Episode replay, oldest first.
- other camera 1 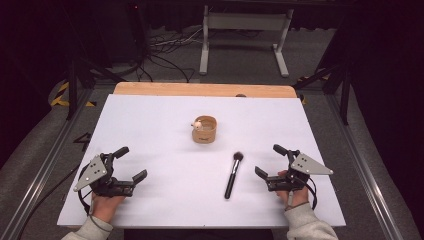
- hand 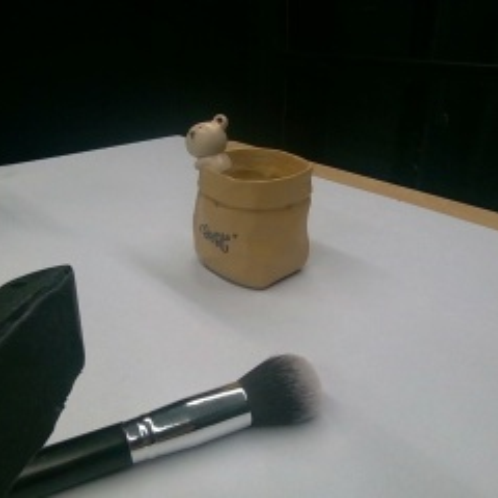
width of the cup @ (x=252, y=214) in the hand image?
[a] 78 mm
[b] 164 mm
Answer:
a
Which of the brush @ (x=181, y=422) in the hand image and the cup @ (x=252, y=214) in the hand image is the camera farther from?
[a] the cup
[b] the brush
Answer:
a
